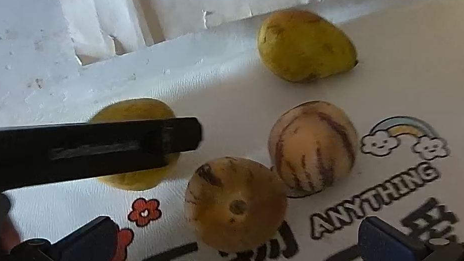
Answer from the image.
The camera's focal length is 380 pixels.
Query: To drag a cursor across this photo from the round brown-blotched fruit located at <234, 199> to the striped tan melon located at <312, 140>, which way would you move the mouse, right or left?
Result: right
Query: If a robot wrongly reported which side of the round brown-blotched fruit located at <234, 199> the striped tan melon is on, what did it report, right or left?
Result: left
Query: After a quarter turn clockwise of the image, which of the round brown-blotched fruit located at <234, 199> or the striped tan melon lies closer to the left edge?
Result: the round brown-blotched fruit
Query: Starting a slow downward pan at the top of the picture, which would a viewer see before the other: the striped tan melon or the round brown-blotched fruit located at <234, 199>?
Result: the striped tan melon
